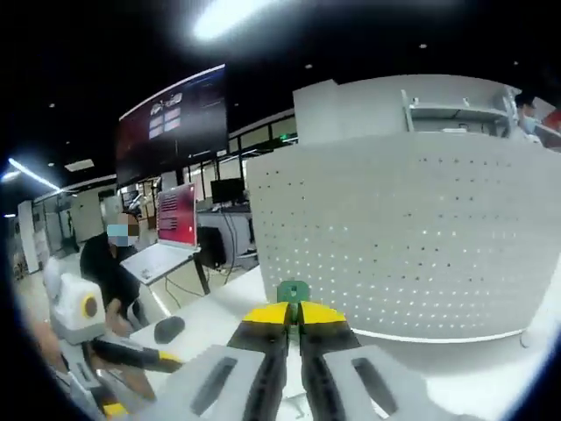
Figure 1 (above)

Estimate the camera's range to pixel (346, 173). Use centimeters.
The camera is separated from pixel (346, 173) by 27.3 cm.
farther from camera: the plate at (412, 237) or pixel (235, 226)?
In terms of distance to the camera, between the plate at (412, 237) and pixel (235, 226) the larger belongs to pixel (235, 226).
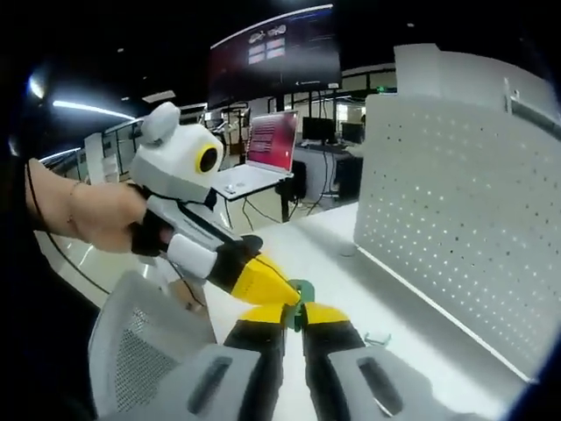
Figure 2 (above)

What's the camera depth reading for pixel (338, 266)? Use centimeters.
In this image, the depth of pixel (338, 266) is roughly 40.6 cm.
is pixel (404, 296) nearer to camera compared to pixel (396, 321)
no
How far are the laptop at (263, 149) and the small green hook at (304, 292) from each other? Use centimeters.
The small green hook at (304, 292) lies at a distance from the laptop at (263, 149) of about 72.2 cm.
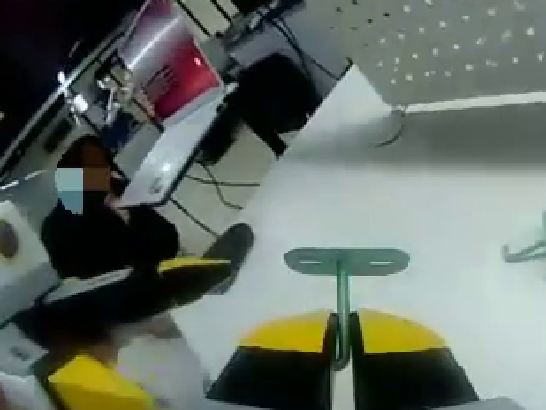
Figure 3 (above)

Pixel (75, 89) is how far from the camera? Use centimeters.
The camera's distance to pixel (75, 89) comes out to 515.2 cm.
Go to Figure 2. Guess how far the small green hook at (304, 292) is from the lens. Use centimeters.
The image puts the small green hook at (304, 292) at a depth of 13.4 cm.
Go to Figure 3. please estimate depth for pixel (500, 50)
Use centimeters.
The image puts pixel (500, 50) at a depth of 25.3 cm.
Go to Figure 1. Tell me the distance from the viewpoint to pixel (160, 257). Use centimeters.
The distance between the lens and pixel (160, 257) is 56.2 cm.
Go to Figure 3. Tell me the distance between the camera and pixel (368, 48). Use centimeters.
The distance from the camera to pixel (368, 48) is 36.8 cm.
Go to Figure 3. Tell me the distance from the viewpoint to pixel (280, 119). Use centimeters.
The camera is separated from pixel (280, 119) by 271.1 cm.
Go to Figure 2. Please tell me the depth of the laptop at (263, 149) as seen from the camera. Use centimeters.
The laptop at (263, 149) has a depth from the camera of 75.6 cm.
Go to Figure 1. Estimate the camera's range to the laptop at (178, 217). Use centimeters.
The laptop at (178, 217) sits 64.5 cm from the camera.
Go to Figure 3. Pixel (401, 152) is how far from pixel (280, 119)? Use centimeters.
In the real scene, pixel (280, 119) and pixel (401, 152) are separated by 240.1 cm, point to point.
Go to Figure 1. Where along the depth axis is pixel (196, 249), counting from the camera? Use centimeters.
The depth of pixel (196, 249) is 60.1 cm.
